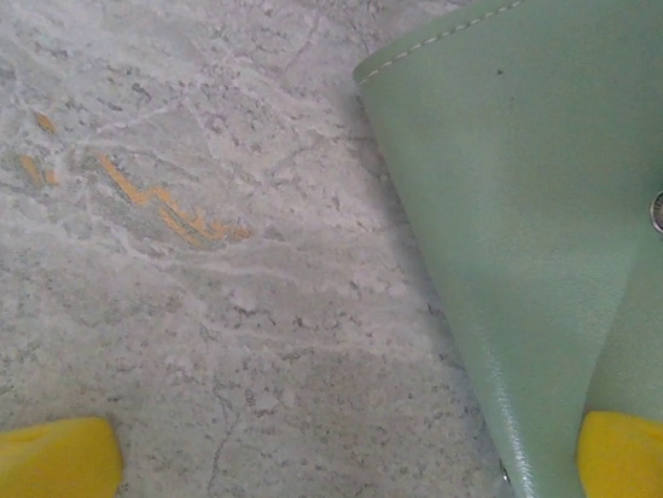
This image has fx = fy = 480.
Input: camera to the holder at <546, 212> distance pls
(A) 2.1 inches
(B) 3.4 inches
(C) 0.9 inches
(D) 1.4 inches
Output: B
Input: What distance is the spot at <86, 270> from the camera at?
(A) 5.8 inches
(B) 2.3 inches
(C) 3.7 inches
Output: C
Input: Report the depth value at the spot at <123, 92>.
(A) 3.8 inches
(B) 2.1 inches
(C) 6.9 inches
Output: A
Input: So how far is the spot at <593, 301> from the holder at <546, 212>?
(A) 1.9 inches
(B) 0.7 inches
(C) 3.1 inches
(D) 1.2 inches
Output: B
Input: Estimate the real-world distance between the spot at <123, 92> and the spot at <244, 472>.
(A) 1.7 inches
(B) 3.2 inches
Output: B
Input: What's the distance from my viewpoint to the spot at <593, 301>?
(A) 9.7 inches
(B) 3.4 inches
(C) 16.3 inches
(D) 5.7 inches
Output: B
Input: How much distance separates the camera from the spot at <626, 339>?
(A) 4.8 inches
(B) 3.4 inches
Output: B
Input: how far away is the spot at <244, 472> from the camera in this shot
(A) 3.8 inches
(B) 2.2 inches
Output: A
